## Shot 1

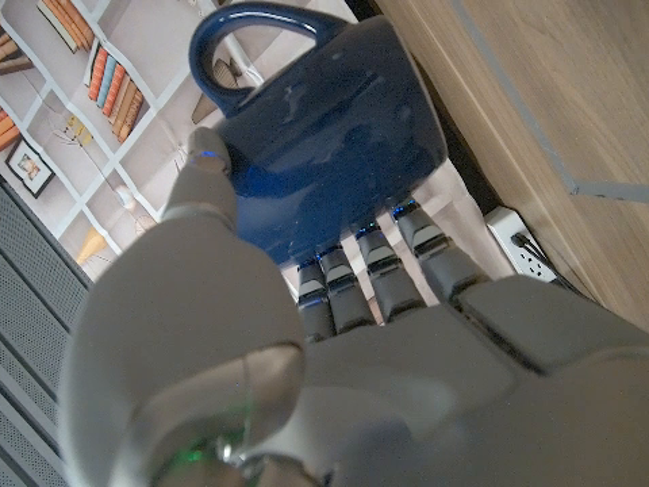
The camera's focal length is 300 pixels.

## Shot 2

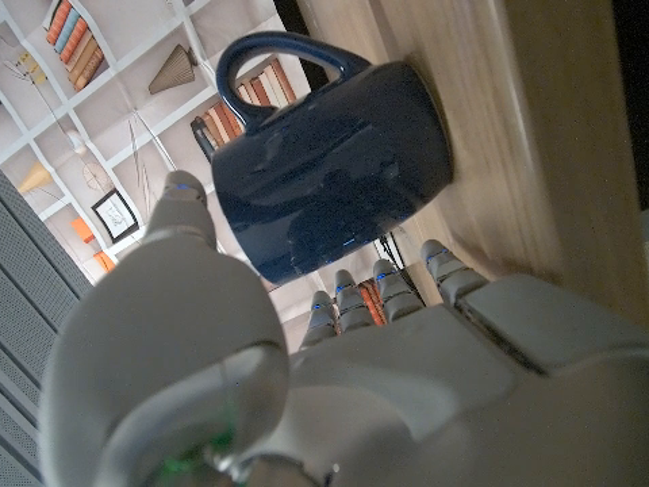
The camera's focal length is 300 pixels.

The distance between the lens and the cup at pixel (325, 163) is 11.4 cm.
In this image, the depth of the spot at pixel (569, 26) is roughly 7.8 cm.
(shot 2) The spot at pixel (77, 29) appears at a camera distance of 65.6 cm.
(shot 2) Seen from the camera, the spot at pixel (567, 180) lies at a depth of 9.0 cm.
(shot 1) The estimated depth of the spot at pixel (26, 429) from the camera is 97.1 cm.
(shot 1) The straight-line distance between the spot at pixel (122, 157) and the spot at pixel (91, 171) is 9.5 cm.
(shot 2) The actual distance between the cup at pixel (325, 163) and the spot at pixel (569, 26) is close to 7.1 cm.
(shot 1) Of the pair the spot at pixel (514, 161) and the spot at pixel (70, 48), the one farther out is the spot at pixel (70, 48).
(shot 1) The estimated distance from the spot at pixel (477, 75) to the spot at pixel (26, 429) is 159.8 cm.
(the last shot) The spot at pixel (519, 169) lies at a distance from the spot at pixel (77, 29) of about 94.5 cm.
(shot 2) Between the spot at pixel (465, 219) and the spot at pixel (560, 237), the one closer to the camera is the spot at pixel (560, 237).
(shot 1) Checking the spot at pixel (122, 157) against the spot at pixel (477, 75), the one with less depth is the spot at pixel (477, 75).
